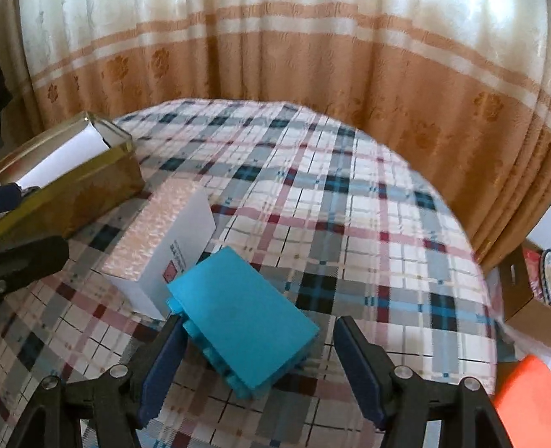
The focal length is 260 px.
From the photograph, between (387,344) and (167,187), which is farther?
(167,187)

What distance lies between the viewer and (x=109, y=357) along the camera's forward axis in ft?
0.351

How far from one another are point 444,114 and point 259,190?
512mm

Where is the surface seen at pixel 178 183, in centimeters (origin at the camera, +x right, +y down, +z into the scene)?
(-5.9, -2.6, 15.0)

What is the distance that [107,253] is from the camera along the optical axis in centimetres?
16.0

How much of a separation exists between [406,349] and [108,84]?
0.848 m

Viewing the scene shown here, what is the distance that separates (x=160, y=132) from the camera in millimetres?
304

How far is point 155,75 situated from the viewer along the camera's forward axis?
0.505 metres

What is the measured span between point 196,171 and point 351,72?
1.168 ft

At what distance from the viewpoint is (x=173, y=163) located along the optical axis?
24.6 centimetres

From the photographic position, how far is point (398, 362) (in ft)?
0.352

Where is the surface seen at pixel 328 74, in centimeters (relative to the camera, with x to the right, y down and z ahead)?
(10.3, -28.2, 42.1)

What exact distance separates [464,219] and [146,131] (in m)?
0.717

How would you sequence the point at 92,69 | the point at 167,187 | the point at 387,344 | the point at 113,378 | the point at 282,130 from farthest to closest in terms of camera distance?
the point at 92,69, the point at 282,130, the point at 167,187, the point at 387,344, the point at 113,378

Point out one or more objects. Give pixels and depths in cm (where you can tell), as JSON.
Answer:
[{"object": "cardboard box", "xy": [542, 319]}, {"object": "pink-and-white carton", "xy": [164, 252], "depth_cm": 12.0}, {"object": "orange cloth", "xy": [538, 420]}, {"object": "blue studded block", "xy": [246, 319], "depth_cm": 10.1}]

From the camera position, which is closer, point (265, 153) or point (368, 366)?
point (368, 366)

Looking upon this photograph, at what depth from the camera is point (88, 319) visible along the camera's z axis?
0.400 feet

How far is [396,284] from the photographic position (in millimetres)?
143
